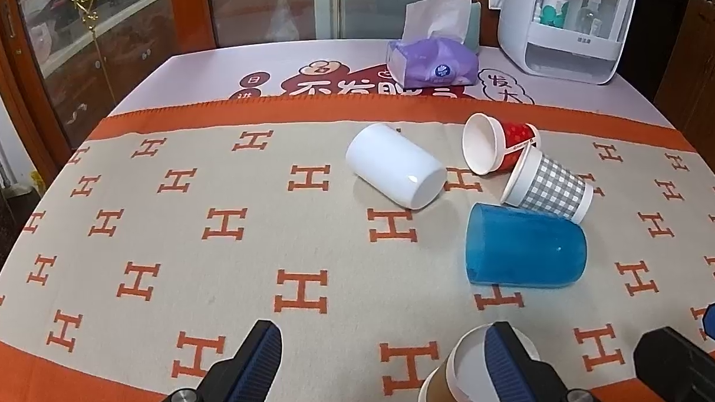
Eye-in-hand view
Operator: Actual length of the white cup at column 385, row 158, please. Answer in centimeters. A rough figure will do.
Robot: 11cm, roughly.
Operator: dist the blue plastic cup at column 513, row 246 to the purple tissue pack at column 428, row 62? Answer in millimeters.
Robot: The distance is about 390mm.
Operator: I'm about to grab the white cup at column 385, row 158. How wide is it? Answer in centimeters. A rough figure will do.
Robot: About 6cm, judging by the image.
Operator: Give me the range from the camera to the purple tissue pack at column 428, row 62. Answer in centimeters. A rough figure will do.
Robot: It's 55cm away.
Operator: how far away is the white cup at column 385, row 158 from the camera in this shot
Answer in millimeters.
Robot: Somewhere near 364mm.
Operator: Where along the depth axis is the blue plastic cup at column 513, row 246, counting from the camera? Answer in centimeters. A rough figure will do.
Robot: That's 29cm.
